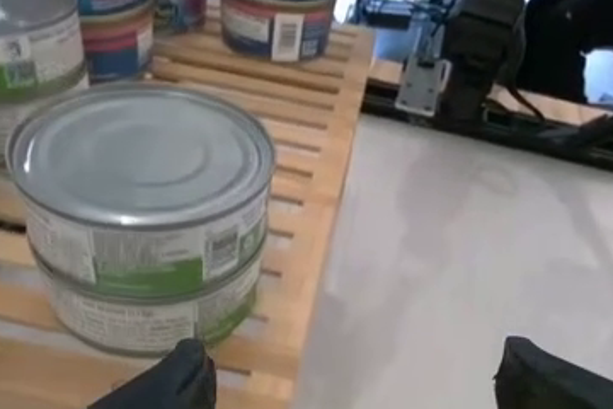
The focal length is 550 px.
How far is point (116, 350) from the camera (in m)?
0.203
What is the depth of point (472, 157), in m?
0.669
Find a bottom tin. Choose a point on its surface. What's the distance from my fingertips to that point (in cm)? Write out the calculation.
Where the fingertips would meet: pixel (353, 369), depth ~ 11.0 cm
Bottom tin: pixel (137, 328), depth ~ 19.3 cm
Forward = object depth - fingertip depth = 19.3 - 11.0 = 8.3 cm
Right of the fingertips ~ -6.8 cm
Down from the fingertips ~ 0.0 cm
Distance = sqrt(forward**2 + right**2 + down**2) = sqrt(8.3**2 + (-6.8)**2 + 0.0**2) = 10.7 cm
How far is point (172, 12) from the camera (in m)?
0.393
